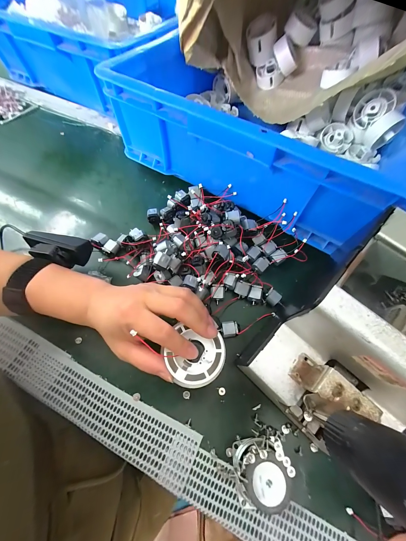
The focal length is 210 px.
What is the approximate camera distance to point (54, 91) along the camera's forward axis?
0.48 meters

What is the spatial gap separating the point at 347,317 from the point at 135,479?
33.7cm

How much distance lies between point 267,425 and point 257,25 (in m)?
0.63

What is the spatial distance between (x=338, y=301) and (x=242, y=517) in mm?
237

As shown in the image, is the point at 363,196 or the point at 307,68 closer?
the point at 363,196

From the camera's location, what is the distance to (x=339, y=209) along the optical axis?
0.24 meters

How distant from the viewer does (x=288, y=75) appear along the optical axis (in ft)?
1.32

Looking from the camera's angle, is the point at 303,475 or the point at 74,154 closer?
the point at 303,475

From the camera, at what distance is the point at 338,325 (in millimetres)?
145

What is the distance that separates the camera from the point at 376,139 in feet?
1.12

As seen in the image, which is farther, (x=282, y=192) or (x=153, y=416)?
(x=282, y=192)

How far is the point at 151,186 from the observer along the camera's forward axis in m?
0.37

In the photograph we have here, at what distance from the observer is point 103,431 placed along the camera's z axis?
230mm

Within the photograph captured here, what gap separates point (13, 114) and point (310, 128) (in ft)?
1.95

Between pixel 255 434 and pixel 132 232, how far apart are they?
0.30 meters

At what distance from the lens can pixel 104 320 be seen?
0.19 m

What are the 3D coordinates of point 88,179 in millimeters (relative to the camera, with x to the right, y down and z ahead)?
(-212, -168, 386)

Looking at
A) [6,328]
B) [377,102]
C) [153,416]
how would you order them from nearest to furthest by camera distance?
[153,416] < [6,328] < [377,102]

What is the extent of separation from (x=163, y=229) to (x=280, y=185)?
0.18m

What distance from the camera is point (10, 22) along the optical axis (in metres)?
0.36

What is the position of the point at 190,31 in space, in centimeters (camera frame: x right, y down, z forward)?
(-1.8, -34.2, 30.0)

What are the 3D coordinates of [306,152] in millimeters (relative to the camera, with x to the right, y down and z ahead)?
(103, -118, 209)

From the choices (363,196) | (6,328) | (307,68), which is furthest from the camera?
(307,68)
